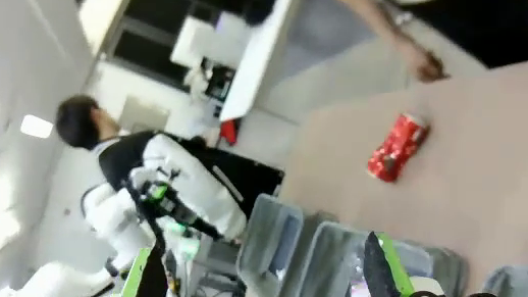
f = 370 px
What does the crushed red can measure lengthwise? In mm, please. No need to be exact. I'd guess 126 millimetres.
